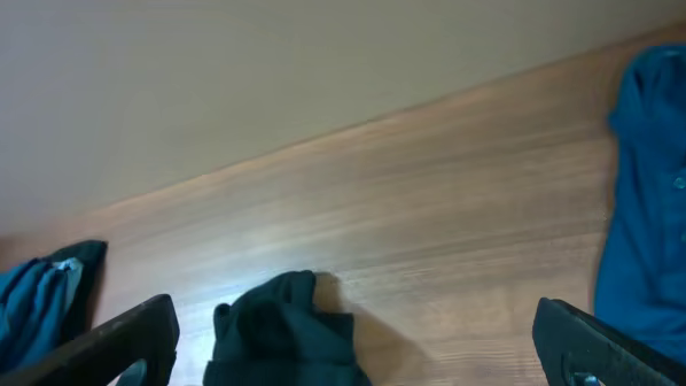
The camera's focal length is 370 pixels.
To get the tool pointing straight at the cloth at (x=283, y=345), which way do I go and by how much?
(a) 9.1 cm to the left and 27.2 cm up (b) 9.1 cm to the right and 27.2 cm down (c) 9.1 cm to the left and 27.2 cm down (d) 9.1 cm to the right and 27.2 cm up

c

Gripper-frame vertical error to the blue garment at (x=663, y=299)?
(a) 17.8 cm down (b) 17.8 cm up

a

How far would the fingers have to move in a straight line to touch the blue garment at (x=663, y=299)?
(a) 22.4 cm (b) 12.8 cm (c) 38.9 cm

c

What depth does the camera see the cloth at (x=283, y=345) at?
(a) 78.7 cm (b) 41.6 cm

b

